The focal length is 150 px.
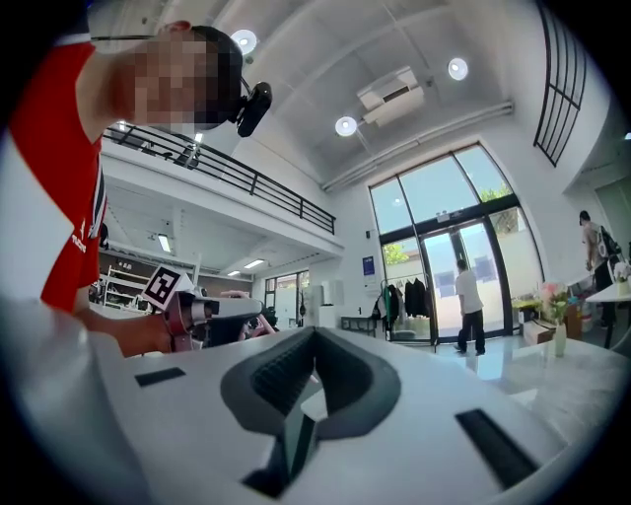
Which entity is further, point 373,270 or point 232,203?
point 373,270

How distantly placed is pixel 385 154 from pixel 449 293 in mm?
3670

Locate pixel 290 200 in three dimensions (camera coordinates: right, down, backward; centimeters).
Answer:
(-64.0, -124.5, -353.3)

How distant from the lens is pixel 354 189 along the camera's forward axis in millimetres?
4264

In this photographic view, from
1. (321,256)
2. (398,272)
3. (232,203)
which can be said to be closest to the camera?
(232,203)

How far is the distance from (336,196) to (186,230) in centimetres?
428.5

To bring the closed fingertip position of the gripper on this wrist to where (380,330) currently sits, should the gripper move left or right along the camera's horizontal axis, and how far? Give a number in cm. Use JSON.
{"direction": "right", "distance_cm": 139.3}

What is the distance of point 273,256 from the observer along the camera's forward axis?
15.428ft

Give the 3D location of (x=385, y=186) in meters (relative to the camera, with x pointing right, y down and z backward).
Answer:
(2.017, -1.864, -3.891)

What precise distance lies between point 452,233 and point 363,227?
6.940 ft

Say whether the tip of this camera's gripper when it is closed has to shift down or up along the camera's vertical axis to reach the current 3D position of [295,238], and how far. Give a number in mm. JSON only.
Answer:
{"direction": "up", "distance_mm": 321}

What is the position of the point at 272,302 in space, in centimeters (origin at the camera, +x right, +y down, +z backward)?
(-174.7, 204.5, -565.3)

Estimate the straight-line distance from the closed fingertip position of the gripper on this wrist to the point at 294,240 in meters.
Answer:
3.012

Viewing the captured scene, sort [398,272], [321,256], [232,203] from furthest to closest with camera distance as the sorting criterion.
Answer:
[321,256], [398,272], [232,203]

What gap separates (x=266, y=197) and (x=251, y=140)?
199.3 cm

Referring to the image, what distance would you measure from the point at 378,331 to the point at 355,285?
3.906ft

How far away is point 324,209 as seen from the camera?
14.436 feet

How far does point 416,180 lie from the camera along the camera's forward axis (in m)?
3.305

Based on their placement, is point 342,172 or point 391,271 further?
point 342,172

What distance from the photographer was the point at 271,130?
354.6 centimetres

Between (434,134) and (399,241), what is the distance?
2912mm

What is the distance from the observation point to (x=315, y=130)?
368.4 cm

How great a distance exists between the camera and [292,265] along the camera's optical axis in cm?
525.0

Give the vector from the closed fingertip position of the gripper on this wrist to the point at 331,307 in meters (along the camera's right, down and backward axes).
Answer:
(0.371, 1.269, -3.267)

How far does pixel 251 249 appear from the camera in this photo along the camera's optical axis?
12.326 ft

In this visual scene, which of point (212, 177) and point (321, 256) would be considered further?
point (321, 256)

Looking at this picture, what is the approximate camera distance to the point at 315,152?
4.330 metres
